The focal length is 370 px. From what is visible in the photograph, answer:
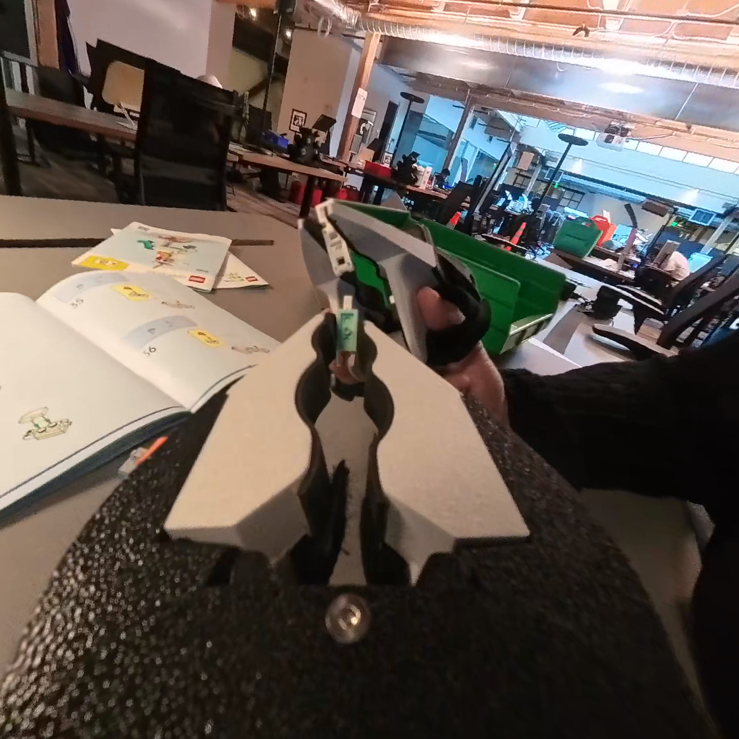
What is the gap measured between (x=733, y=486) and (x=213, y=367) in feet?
1.178

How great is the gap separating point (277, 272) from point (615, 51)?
5946mm

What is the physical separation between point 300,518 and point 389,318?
0.592 feet

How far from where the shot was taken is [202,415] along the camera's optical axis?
0.086 meters

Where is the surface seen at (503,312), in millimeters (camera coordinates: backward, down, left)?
(-388, -60, -133)

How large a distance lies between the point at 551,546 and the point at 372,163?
5.063 m

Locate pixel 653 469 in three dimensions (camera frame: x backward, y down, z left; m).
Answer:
(-0.277, 0.069, -0.197)

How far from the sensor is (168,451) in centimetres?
7.6

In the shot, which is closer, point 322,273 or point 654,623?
point 654,623

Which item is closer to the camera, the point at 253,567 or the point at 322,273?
the point at 253,567

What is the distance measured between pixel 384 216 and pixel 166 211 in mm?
356

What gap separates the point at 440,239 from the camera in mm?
615

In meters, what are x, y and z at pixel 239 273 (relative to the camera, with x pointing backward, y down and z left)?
(-0.433, -0.117, 0.160)

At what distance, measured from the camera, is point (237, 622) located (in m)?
0.049

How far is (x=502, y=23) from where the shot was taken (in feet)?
15.658

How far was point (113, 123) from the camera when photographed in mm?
1848

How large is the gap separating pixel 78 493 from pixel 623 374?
1.173ft

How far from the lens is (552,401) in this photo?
27.1cm

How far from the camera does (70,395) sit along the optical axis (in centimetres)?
19.1

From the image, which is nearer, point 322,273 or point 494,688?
point 494,688

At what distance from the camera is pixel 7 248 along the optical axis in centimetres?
31.8
